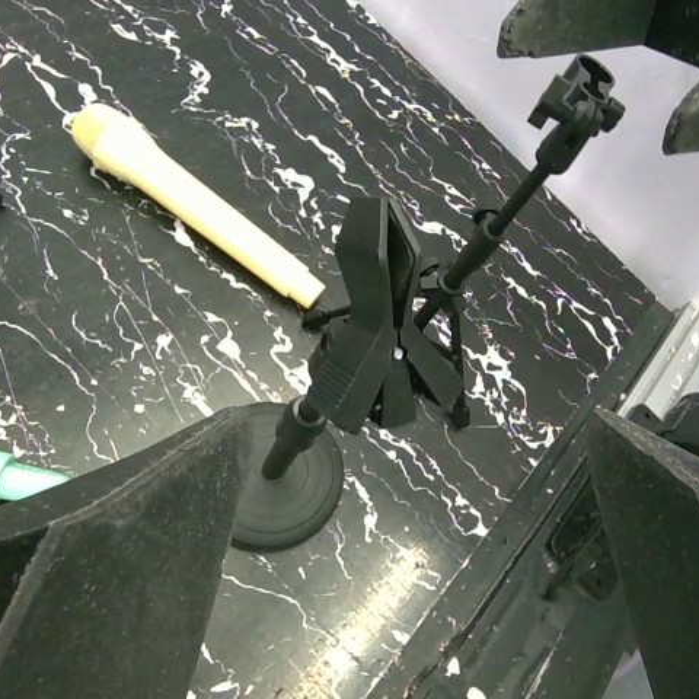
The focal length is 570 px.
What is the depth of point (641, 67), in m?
0.562
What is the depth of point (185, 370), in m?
0.432
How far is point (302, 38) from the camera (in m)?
0.630
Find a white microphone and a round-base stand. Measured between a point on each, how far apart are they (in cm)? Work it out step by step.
White microphone: pixel (111, 137), depth ≈ 44.1 cm
Round-base stand: pixel (280, 513), depth ≈ 41.6 cm
Gap in the image plane ≈ 31.8 cm
Depth gap = 44.1 - 41.6 = 2.5 cm
Distance = √(gap in the image plane² + depth gap²) = √(31.8² + 2.5²) = 31.9 cm
